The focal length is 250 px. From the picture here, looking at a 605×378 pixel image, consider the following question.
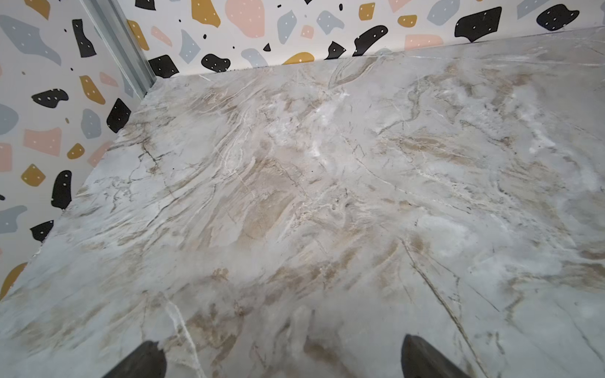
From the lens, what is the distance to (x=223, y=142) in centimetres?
27.9

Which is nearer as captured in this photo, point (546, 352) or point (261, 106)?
point (546, 352)

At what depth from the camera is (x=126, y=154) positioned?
28.1 cm

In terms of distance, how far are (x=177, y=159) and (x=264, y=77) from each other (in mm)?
181

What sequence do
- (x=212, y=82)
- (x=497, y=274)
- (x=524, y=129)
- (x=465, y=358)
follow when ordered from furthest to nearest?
(x=212, y=82)
(x=524, y=129)
(x=497, y=274)
(x=465, y=358)

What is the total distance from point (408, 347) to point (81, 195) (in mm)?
316

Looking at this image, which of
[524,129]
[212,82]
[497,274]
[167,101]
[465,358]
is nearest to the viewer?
[465,358]

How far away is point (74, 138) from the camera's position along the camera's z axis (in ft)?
0.99

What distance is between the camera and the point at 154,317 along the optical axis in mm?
160

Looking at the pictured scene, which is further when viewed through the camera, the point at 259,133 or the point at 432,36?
the point at 432,36

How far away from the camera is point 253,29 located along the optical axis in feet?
1.27

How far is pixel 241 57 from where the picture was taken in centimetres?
40.9

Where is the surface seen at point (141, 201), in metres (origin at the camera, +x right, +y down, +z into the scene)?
(-0.159, 0.012, 0.232)

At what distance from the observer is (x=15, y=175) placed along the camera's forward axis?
0.772ft

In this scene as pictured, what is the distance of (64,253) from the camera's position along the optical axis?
0.20 metres

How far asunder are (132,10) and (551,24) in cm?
59.2

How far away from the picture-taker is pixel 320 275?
17.3cm

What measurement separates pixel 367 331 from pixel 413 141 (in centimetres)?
17.8

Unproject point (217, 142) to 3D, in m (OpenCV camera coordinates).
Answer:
(-0.098, -0.048, 0.280)

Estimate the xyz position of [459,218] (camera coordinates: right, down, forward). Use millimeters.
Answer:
(119, 22, 198)

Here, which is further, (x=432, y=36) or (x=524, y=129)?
(x=432, y=36)

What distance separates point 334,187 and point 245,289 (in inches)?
4.40

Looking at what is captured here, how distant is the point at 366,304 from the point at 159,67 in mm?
459
